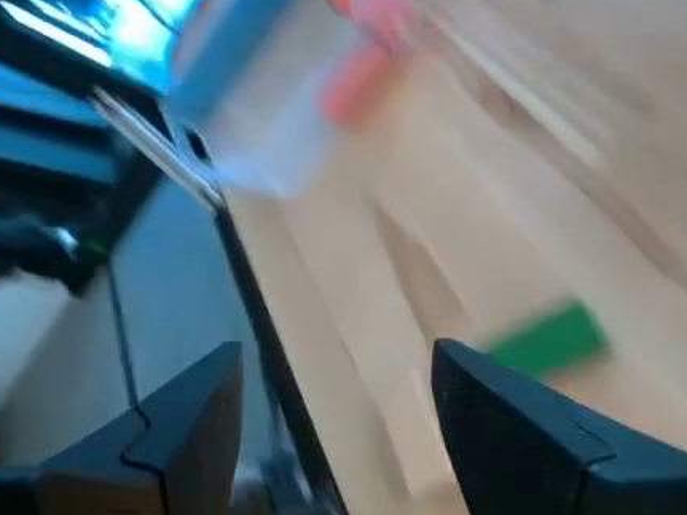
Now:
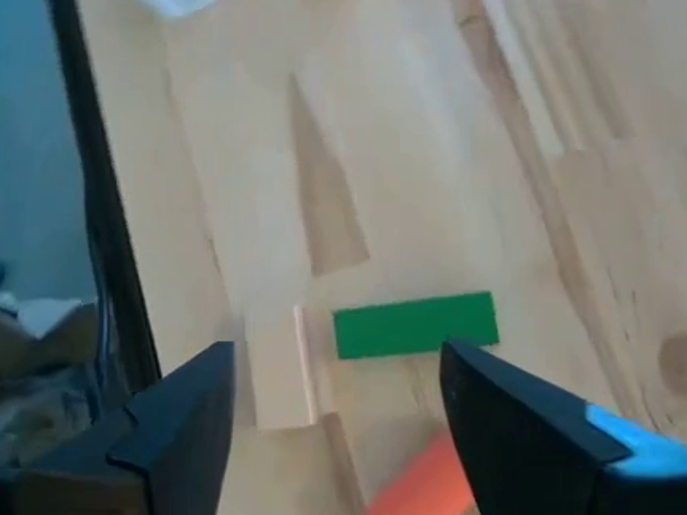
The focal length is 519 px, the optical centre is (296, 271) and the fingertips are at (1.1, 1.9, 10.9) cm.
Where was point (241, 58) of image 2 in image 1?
[335, 202]
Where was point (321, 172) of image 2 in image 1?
[408, 256]
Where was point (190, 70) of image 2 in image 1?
[305, 229]
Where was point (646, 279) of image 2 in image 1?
out of view
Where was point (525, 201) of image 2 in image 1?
[584, 207]
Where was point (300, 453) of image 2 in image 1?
[453, 514]
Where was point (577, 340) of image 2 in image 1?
out of view
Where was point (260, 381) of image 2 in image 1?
[397, 446]
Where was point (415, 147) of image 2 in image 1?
[474, 205]
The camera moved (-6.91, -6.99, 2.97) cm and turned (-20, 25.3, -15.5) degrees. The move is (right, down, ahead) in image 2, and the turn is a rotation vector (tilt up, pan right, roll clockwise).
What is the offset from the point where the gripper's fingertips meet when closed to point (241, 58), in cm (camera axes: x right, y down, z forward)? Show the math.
Same point in image 1: (335, 202)
Lens distortion: small
With the camera's turn undone = (335, 202) rotated by (20, -25.3, 15.5) degrees = (137, -31)
Disparity in x = 137 - 241 = -104 px
Pixels from centre = 137 - 296 = -159 px
Depth = (focal length * move right - pixels from centre * move ahead) / disparity = (519 * (-6.91) - (-159) * 2.97) / (-104) = (-3586.29 - (-472.23)) / (-104) = -3114.06 / (-104) = 29.9 cm
Right of the camera = (x - centre x) * depth / focal length = (241 - 296) * 29.9 / 519 = -3.2 cm
Down from the camera = (y - centre y) * depth / focal length = (58 - 271) * 29.9 / 519 = -12.3 cm
Offset = (right, down, depth) - fingertips = (-3.2, -12.3, 29.9) - (1.1, 1.9, 10.9) = (-4.3, -14.2, 19.0) cm
Would closing now pinch that exact spot? no
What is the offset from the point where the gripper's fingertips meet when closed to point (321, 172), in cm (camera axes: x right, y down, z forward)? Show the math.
Same point in image 1: (408, 256)
Lens distortion: small
With the camera's turn undone = (408, 256) rotated by (20, -25.3, 15.5) degrees = (202, 65)
Disparity in x = 202 - 321 = -119 px
Pixels from centre = 202 - 296 = -94 px
Depth = (focal length * move right - pixels from centre * move ahead) / disparity = (519 * (-6.91) - (-94) * 2.97) / (-119) = (-3586.29 - (-279.18)) / (-119) = -3307.11 / (-119) = 27.8 cm
Right of the camera = (x - centre x) * depth / focal length = (321 - 296) * 27.8 / 519 = 1.3 cm
Down from the camera = (y - centre y) * depth / focal length = (172 - 271) * 27.8 / 519 = -5.3 cm
Offset = (right, down, depth) - fingertips = (1.3, -5.3, 27.8) - (1.1, 1.9, 10.9) = (0.2, -7.2, 16.9) cm
Would closing now pinch that exact spot? no
